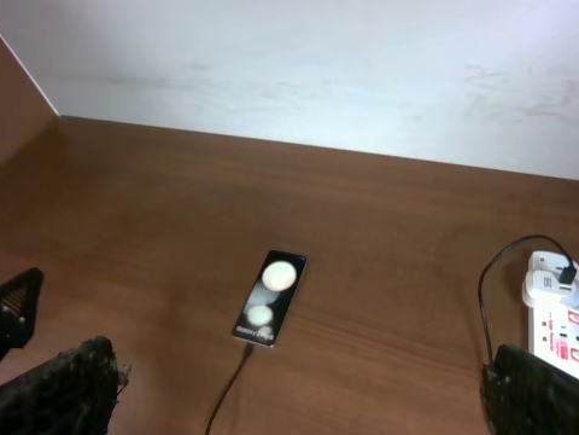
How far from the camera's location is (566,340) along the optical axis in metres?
0.49

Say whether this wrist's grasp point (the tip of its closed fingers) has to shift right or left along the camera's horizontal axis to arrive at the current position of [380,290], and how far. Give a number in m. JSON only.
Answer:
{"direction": "right", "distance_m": 0.140}

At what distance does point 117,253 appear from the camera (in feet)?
2.44

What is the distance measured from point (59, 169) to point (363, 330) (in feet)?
2.64

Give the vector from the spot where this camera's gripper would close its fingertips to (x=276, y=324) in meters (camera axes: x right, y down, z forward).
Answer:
(-0.022, 0.127, 0.500)

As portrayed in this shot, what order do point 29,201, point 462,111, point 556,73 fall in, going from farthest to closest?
point 29,201
point 462,111
point 556,73

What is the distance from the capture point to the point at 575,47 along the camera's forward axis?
550 millimetres

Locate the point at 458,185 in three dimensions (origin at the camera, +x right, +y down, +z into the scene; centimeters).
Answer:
(32.4, -6.1, 73.2)

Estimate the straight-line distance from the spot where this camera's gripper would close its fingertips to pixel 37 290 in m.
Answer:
0.47

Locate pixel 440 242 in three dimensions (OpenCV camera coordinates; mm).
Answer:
(258, 42, 655)

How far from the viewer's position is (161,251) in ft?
2.40

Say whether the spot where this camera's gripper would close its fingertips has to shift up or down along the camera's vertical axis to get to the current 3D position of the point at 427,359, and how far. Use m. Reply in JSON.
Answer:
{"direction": "down", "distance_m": 0.161}

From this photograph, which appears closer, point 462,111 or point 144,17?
point 462,111

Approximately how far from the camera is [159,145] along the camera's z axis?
0.96 metres

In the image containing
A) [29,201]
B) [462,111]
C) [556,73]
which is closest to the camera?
[556,73]

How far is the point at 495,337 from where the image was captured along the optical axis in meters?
0.53

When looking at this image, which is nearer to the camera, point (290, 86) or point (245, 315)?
point (245, 315)

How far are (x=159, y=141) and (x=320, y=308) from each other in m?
0.61

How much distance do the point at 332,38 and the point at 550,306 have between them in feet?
1.77

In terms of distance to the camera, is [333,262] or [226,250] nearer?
[333,262]

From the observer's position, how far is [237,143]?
92.2 cm

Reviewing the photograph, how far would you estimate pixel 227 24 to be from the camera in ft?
2.39

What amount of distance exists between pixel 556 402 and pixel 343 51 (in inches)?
27.59

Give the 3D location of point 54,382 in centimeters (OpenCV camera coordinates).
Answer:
(-4.4, 3.1, 7.4)

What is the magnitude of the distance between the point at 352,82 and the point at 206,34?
0.978 ft

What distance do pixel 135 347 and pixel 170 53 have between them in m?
0.58

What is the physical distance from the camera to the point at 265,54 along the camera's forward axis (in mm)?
747
